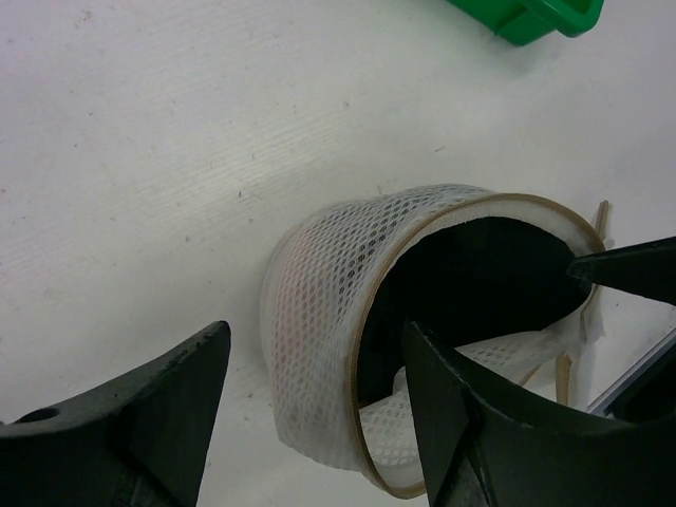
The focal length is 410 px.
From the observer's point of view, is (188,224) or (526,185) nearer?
(188,224)

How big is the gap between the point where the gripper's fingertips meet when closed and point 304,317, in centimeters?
2.5

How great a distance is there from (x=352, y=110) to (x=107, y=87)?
15.8 centimetres

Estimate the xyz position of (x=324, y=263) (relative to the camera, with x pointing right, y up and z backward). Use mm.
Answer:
(-8, -3, -173)

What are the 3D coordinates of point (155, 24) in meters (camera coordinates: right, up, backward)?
(-0.118, 0.144, -0.254)

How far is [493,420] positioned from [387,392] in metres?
0.154

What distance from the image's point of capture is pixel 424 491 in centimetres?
17.5

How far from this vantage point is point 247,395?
0.274m

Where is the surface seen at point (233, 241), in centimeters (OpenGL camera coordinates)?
(-7.3, 1.0, -27.1)

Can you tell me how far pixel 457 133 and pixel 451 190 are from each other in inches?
6.44

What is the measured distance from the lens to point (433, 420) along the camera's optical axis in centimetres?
10.6

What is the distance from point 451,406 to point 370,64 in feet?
0.901

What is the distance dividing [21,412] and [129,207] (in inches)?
5.15

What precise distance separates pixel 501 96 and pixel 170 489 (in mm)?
356

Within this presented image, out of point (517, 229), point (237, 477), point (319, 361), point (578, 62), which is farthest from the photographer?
point (578, 62)

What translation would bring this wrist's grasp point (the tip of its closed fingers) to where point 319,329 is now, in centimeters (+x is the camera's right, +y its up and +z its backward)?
(-0.2, -0.4, -1.4)

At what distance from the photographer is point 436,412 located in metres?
0.102

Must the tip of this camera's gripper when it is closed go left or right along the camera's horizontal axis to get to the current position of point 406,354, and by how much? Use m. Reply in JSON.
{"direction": "right", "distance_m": 0.029}

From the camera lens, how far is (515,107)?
1.139 ft

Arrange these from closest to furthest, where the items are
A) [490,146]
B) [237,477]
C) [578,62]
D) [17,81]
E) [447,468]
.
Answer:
[447,468] → [17,81] → [237,477] → [490,146] → [578,62]

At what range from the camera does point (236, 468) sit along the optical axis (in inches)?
10.69

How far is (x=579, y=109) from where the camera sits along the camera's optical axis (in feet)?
1.219

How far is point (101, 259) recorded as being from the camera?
9.63 inches

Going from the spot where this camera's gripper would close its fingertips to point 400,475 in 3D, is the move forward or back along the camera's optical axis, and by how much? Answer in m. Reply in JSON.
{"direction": "forward", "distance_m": 0.024}

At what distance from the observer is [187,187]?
0.855 ft

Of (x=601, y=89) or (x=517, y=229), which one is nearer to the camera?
(x=517, y=229)

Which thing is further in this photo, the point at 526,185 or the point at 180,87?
the point at 526,185
